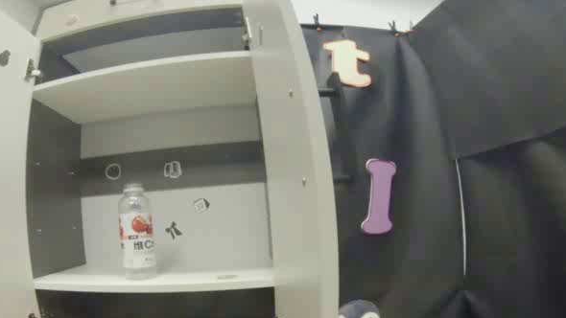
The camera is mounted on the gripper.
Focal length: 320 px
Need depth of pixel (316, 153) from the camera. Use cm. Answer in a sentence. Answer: From the lens, pixel (316, 153) is about 26.4 cm away.
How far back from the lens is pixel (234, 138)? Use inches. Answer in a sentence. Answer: In this image, the depth of pixel (234, 138) is roughly 33.1 in.
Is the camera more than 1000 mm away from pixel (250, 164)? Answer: no
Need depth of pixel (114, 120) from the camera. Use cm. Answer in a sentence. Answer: From where the picture was taken, pixel (114, 120) is about 78.4 cm away.
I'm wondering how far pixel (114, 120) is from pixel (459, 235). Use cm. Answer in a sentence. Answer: Pixel (459, 235) and pixel (114, 120) are 130.1 cm apart.
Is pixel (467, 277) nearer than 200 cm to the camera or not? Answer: yes
